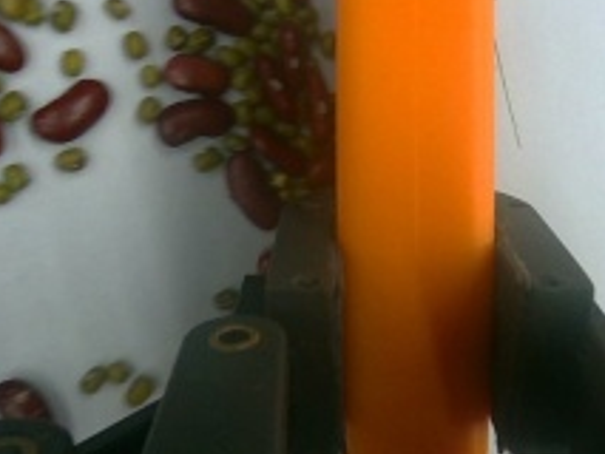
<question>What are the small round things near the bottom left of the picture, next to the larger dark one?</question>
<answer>They look like small green beans, such as mung beans.</answer>
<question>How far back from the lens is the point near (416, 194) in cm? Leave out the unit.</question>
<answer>7.2</answer>
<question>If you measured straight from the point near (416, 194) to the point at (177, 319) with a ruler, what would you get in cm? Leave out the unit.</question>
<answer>7.2</answer>
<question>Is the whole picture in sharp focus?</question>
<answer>No, the picture is somewhat soft and blurry.</answer>
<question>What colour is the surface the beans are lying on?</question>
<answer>White or pale grey</answer>
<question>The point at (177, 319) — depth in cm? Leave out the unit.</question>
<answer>12.8</answer>
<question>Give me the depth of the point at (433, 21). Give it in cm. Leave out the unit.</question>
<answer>7.1</answer>
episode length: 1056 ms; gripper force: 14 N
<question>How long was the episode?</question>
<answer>The episode was 1056 ms long.</answer>
